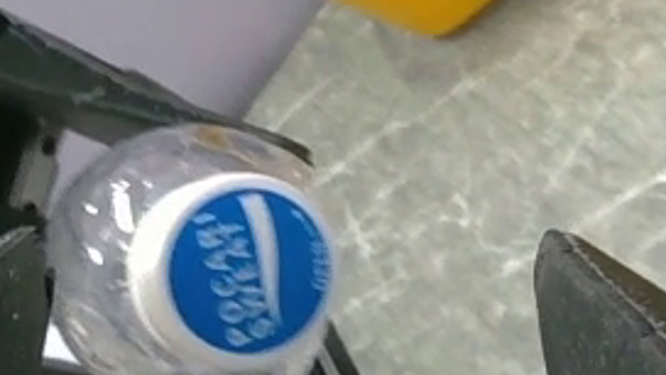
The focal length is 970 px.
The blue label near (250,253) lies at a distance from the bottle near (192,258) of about 0.9 cm.
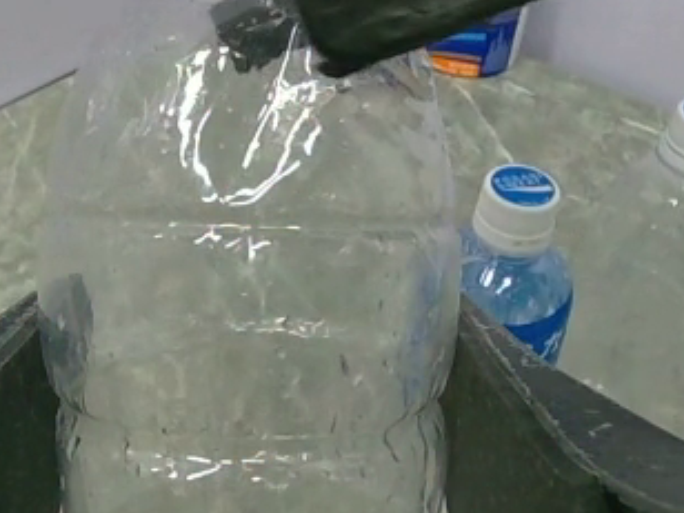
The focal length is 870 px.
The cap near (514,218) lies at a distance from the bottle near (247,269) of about 24.4 cm.
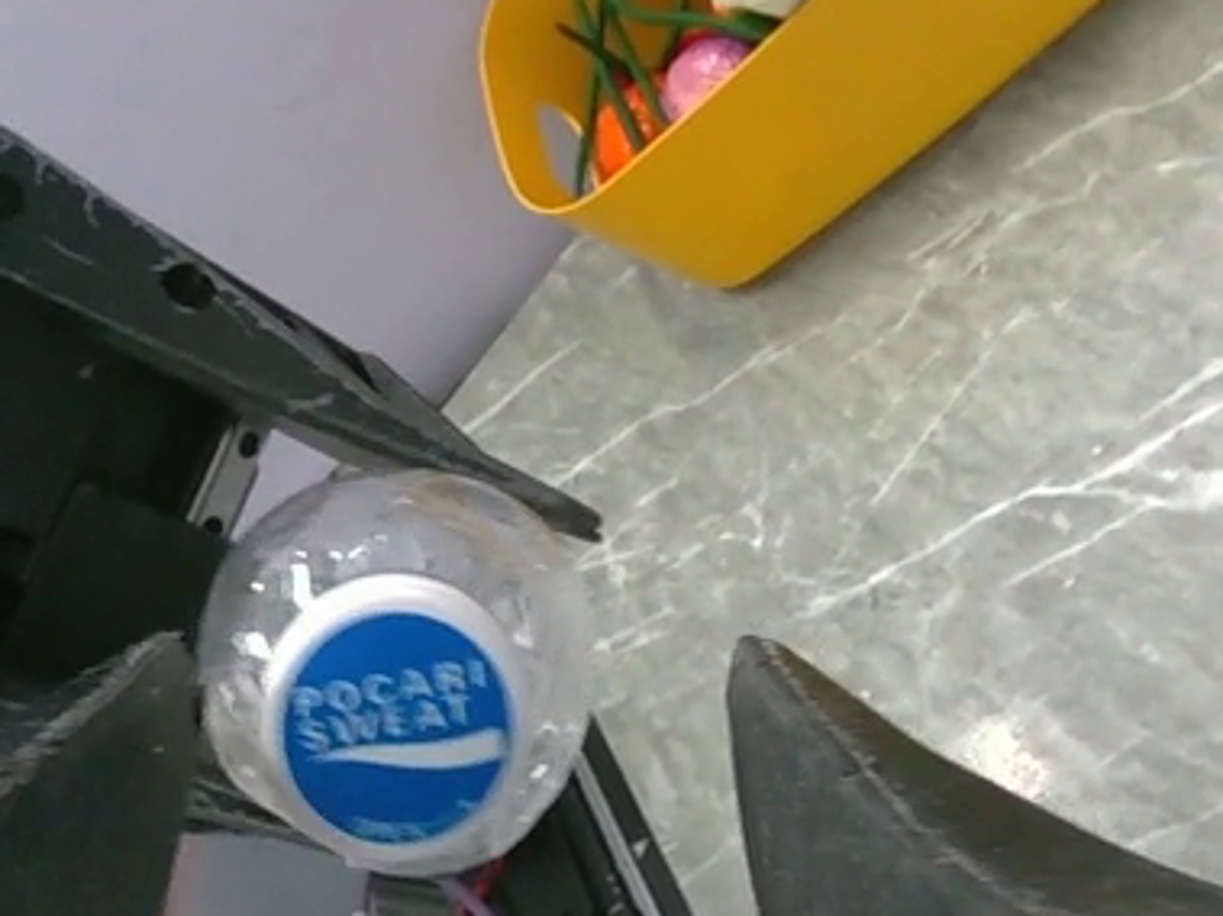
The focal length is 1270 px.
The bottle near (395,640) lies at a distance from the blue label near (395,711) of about 0.8 cm.
